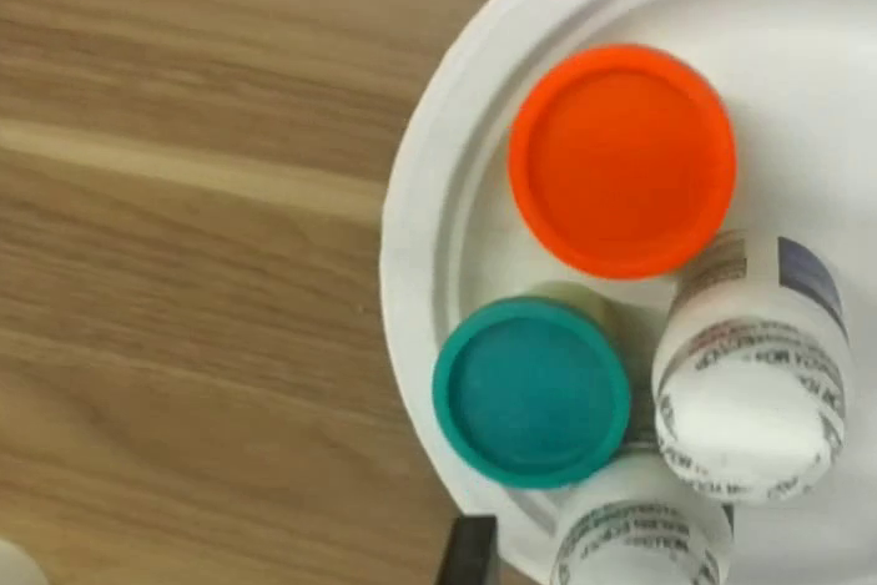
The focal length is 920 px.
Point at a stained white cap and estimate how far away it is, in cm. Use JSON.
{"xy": [749, 388], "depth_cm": 18.8}
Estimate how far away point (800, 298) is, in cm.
20.2
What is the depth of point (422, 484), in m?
0.314
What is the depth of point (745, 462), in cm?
19.6
